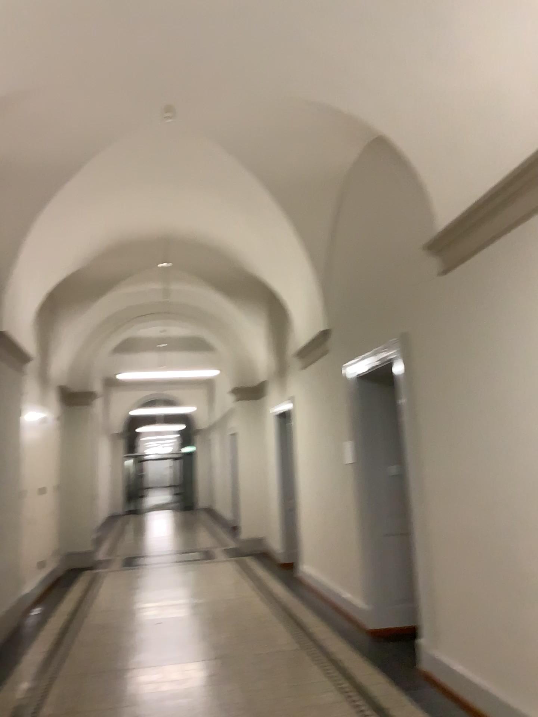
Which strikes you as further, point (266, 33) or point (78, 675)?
point (78, 675)

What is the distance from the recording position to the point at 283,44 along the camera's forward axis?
4184mm

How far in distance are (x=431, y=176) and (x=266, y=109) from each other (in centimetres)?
170

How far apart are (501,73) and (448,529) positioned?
2.68 meters

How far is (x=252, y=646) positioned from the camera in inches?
192

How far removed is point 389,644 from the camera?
4.62 metres

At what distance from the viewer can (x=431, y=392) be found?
13.5ft

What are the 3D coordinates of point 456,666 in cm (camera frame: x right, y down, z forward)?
(115, 192, 363)

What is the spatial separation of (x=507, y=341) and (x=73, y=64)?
358cm

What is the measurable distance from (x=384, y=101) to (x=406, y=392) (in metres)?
2.04

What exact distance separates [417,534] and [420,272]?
6.05 feet

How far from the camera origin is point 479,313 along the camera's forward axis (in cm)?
356

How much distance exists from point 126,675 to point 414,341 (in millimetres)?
3260

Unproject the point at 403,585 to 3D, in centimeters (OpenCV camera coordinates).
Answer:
(101, 174, 444)

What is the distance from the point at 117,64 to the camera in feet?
14.8

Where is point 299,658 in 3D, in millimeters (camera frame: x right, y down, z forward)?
(247, 2375, 4613)

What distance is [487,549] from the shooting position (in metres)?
3.43

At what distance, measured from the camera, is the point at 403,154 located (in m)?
4.11

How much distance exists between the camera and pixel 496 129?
335 cm
